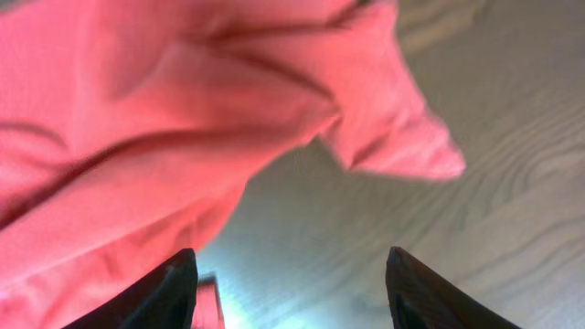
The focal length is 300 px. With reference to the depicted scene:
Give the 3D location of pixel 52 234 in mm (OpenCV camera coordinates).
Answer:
(-176, 53, 217)

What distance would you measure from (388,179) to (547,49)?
23.1 cm

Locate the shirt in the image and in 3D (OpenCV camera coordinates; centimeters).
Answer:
(138,120), at (-11.8, -3.4, 23.0)

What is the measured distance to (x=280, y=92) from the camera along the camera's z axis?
0.253 meters

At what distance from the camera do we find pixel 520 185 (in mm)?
306

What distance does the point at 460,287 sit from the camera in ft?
0.955

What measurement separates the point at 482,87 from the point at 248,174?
24.9cm

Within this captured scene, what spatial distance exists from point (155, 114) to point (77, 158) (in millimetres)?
66

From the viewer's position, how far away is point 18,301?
8.42 inches

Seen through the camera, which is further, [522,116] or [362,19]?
[522,116]

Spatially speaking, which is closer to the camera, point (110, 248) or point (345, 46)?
point (110, 248)

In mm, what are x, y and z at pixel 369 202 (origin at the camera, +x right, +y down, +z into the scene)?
(73, 36, 271)

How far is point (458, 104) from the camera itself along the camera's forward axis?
29.0cm

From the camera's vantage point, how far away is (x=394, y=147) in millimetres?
275

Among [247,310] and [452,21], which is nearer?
[247,310]

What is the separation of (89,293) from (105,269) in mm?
21

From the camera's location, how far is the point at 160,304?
0.070 meters

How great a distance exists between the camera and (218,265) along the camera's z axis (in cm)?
24.3
